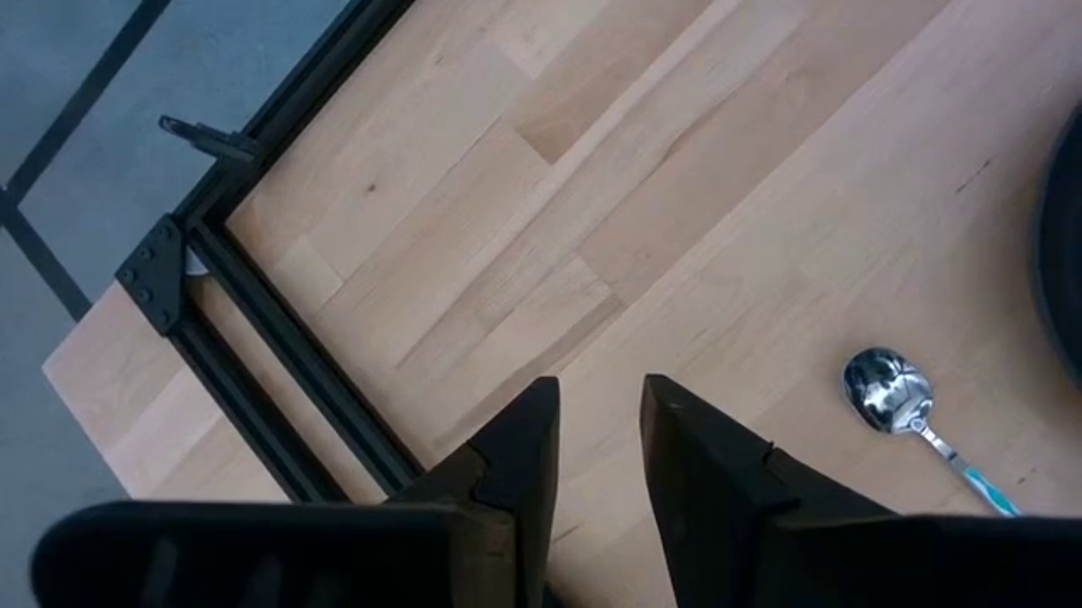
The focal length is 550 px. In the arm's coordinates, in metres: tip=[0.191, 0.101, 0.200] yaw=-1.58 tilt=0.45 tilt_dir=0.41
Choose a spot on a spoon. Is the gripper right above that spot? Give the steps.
Spoon: pixel (888, 387)
Spot straight below the gripper: (637, 364)
Gap right in the image ≈ 0.129 m
Gap up in the image ≈ -0.011 m
Image right, in the arm's axes = (cos(yaw), sin(yaw)) = (cos(-1.58), sin(-1.58)) = (-0.009, -1.000)
Image up, in the arm's axes = (-sin(yaw), cos(yaw)) = (1.000, -0.009)
Move = gap right · image right + gap up · image up = 0.129 · (-0.009, -1.000) + (-0.011) · (1.000, -0.009) = (-0.012, -0.129) m
Goal = tip + move = (0.191, 0.101) + (-0.012, -0.129) = (0.179, -0.028) m
Distance to move = √((-0.012)² + (-0.129)²) = 0.130 m
Lined up (within 0.02 m)? 0.130 ≥ 0.02, so no
